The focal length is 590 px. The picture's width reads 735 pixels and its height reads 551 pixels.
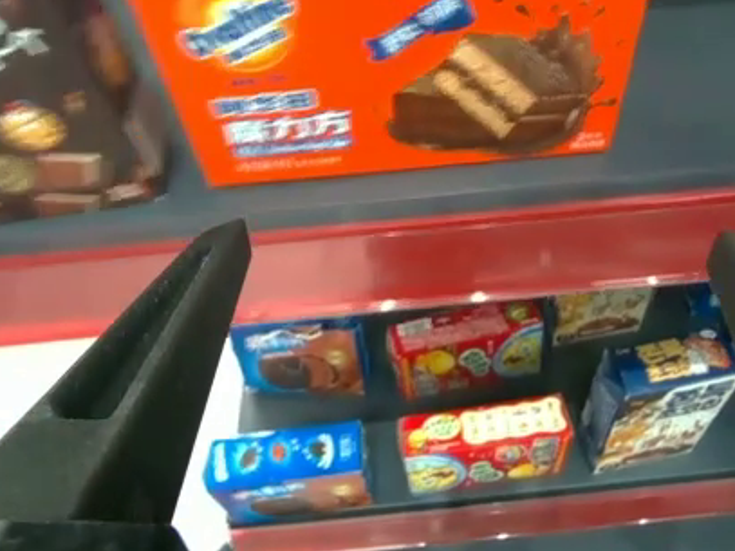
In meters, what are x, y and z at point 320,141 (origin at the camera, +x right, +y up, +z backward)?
(-0.013, 0.038, -0.173)

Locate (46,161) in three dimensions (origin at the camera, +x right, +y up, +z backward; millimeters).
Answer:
(-88, 31, -175)

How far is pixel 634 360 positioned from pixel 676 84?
21.6 centimetres

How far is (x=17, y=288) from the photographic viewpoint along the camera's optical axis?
7.46 inches

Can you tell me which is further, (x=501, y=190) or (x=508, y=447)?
(x=508, y=447)

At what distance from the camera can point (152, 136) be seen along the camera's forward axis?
184mm

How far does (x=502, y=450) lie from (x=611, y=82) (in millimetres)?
322

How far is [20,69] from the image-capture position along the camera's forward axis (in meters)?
0.152

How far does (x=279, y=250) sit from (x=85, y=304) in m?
0.064

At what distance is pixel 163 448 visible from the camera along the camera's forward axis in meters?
0.092

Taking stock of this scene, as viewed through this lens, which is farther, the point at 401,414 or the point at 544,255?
the point at 401,414

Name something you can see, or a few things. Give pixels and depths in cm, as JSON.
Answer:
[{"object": "orange wafer box", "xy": [378, 56], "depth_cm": 15.2}, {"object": "brown box", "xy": [9, 102], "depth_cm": 15.9}]

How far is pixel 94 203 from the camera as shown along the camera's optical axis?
0.188 metres

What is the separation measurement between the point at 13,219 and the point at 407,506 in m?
0.362

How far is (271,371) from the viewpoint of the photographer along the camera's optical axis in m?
0.509

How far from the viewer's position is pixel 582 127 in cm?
17.1

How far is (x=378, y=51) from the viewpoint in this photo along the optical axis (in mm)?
151
